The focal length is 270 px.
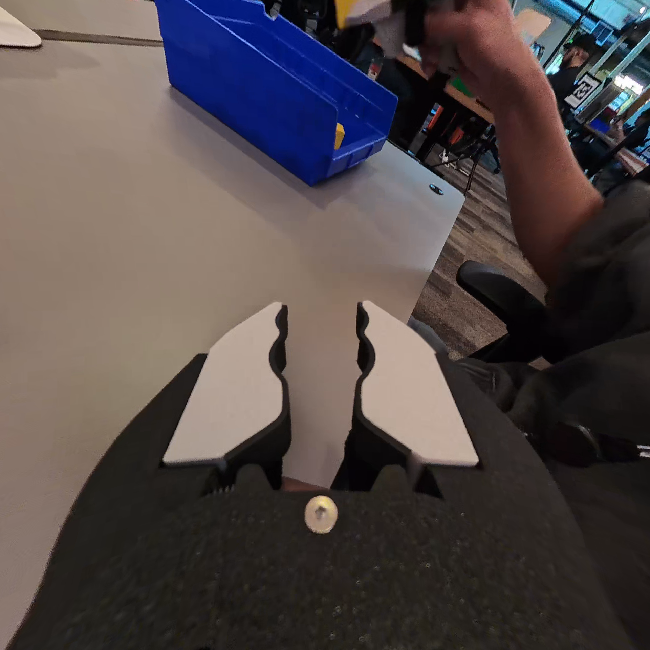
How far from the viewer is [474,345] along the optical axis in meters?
1.44

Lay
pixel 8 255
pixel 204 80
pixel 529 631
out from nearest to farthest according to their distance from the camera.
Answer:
pixel 529 631 → pixel 8 255 → pixel 204 80

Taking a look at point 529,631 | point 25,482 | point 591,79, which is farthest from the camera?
point 591,79

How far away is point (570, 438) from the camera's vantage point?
0.21m

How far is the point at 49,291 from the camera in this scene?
187 mm

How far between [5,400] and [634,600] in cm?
35.8

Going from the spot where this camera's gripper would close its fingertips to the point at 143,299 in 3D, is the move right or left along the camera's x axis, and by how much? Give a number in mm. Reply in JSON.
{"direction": "left", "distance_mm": 137}

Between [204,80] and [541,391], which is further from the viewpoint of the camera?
[204,80]

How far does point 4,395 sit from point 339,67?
582 mm

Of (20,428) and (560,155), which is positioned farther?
(560,155)

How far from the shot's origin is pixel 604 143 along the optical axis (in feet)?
10.15

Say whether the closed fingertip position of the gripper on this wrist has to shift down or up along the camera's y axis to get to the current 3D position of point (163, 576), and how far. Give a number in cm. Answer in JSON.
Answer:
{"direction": "down", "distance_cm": 4.8}

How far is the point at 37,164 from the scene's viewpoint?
0.788 ft

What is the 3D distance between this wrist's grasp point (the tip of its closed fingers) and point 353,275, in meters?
0.18

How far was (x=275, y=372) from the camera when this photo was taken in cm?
8.8

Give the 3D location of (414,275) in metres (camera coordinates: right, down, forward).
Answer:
(0.118, -0.066, 0.361)

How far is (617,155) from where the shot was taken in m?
2.55

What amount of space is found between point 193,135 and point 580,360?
19.88 inches

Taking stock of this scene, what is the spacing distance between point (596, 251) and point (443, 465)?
0.38m

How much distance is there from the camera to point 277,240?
300 millimetres

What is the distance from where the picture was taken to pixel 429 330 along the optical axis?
0.46 meters

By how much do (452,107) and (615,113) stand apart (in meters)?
3.81

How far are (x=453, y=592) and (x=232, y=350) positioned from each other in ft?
0.26

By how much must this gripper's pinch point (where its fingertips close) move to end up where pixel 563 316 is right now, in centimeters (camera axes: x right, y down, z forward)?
(29.4, -0.1, 19.1)

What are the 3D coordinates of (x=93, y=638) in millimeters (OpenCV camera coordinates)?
(-31, 42, 37)

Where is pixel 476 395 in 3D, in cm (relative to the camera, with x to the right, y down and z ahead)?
(4.3, 2.0, 7.7)
